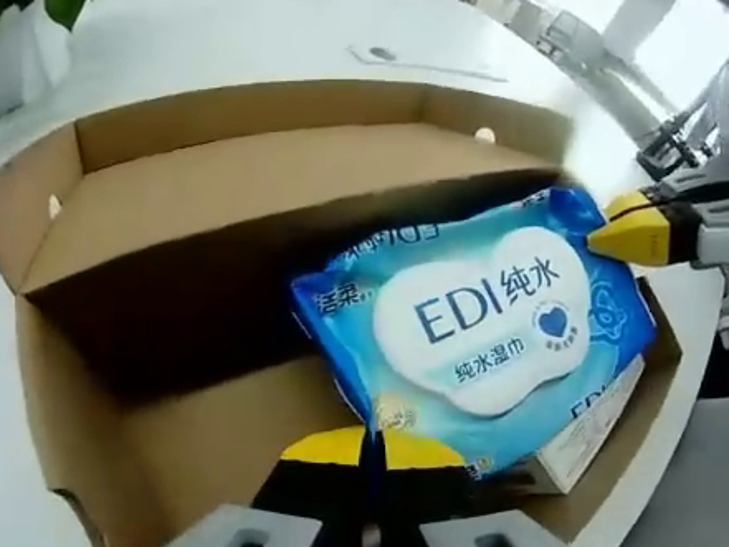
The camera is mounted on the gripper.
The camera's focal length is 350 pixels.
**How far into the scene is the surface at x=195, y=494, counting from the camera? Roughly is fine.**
127 millimetres

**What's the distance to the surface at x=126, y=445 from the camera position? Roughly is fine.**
119 millimetres

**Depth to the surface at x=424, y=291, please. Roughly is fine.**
139 millimetres

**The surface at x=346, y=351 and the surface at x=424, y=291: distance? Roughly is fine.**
39 millimetres

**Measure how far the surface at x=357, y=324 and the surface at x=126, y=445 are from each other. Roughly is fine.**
124 millimetres

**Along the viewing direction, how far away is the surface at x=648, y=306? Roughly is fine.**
165 millimetres

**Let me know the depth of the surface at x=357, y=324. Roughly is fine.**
132 millimetres

